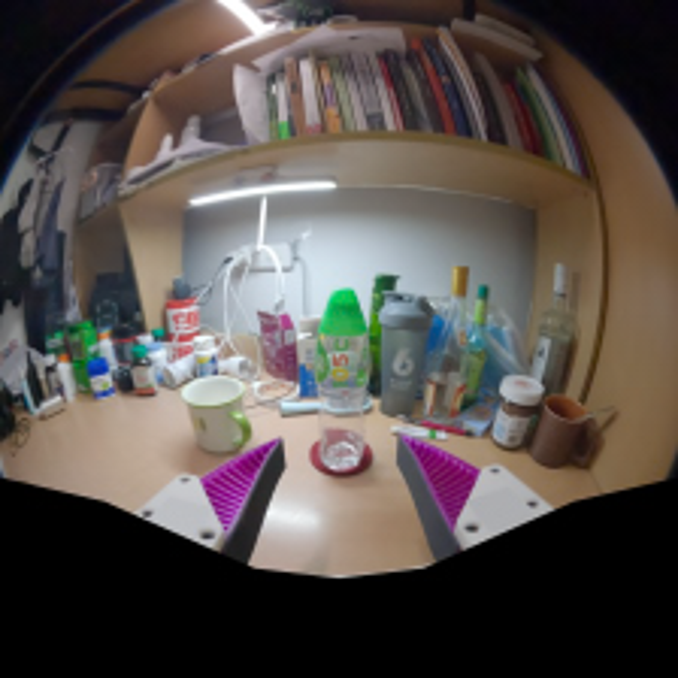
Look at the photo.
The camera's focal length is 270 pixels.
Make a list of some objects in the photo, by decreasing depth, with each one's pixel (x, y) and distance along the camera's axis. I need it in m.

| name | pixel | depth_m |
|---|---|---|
| green glass bottle | [473, 358] | 0.444 |
| gray shaker bottle | [404, 319] | 0.408 |
| clear glass liquor bottle | [558, 328] | 0.350 |
| white mug | [219, 422] | 0.320 |
| clear bottle with green cap | [343, 337] | 0.279 |

